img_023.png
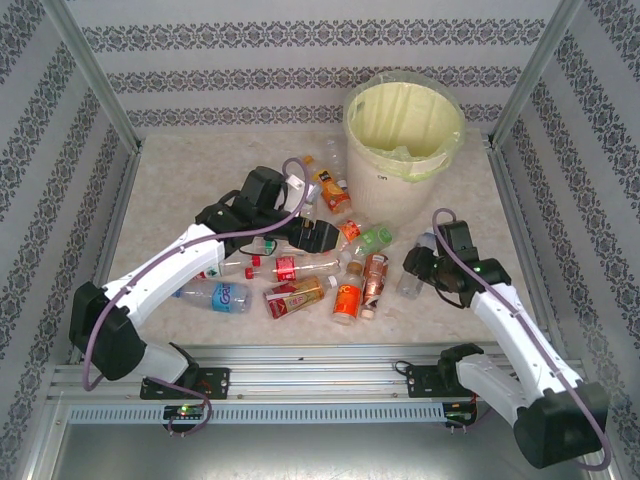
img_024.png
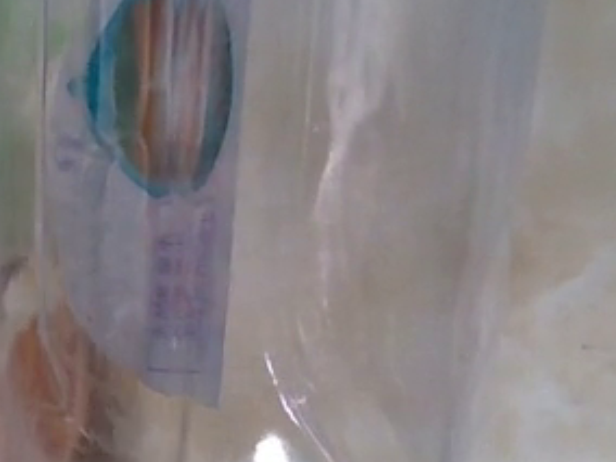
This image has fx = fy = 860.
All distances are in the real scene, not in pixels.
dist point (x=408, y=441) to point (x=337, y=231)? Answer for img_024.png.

51 mm.

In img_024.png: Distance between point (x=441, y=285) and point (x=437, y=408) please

28 mm.

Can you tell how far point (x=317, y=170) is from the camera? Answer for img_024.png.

204 mm.

